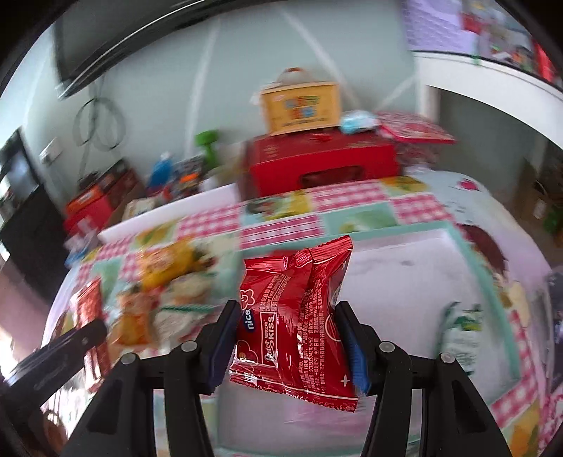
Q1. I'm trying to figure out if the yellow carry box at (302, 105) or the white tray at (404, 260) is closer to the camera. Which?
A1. The white tray.

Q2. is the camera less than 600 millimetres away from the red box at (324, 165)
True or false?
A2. True.

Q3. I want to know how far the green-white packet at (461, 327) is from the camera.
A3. 143 millimetres.

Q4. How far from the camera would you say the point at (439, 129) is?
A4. 422 millimetres.

